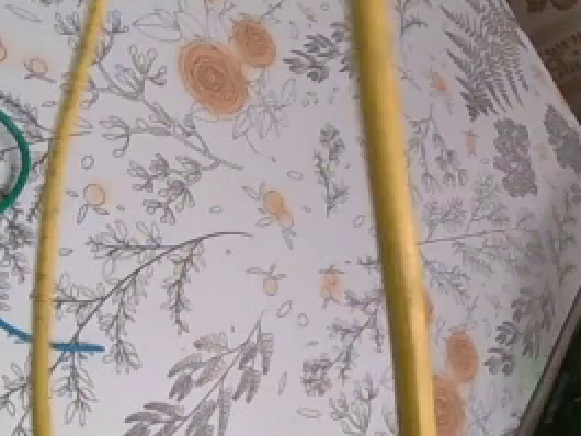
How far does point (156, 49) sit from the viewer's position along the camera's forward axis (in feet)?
1.286

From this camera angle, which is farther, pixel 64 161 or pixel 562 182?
pixel 562 182

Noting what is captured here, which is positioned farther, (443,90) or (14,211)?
(443,90)

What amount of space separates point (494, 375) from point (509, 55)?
0.272m

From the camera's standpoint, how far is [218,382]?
35.1 cm

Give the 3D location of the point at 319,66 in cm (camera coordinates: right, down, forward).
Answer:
(1.6, -8.3, 47.0)

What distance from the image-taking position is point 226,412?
0.348m

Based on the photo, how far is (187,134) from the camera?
15.22 inches

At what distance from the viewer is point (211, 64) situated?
41.3 centimetres

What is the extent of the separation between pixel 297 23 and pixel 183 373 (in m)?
0.215

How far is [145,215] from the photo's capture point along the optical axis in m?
0.356

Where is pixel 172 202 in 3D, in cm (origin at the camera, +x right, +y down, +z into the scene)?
(-4.8, -0.7, 36.7)

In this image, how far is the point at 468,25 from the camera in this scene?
609mm

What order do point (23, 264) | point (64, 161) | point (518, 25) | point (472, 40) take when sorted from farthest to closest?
point (518, 25) > point (472, 40) > point (64, 161) > point (23, 264)

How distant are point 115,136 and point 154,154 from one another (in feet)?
0.061

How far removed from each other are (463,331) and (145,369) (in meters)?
0.209

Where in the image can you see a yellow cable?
[380,106]

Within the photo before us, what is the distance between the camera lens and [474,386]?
0.464 m
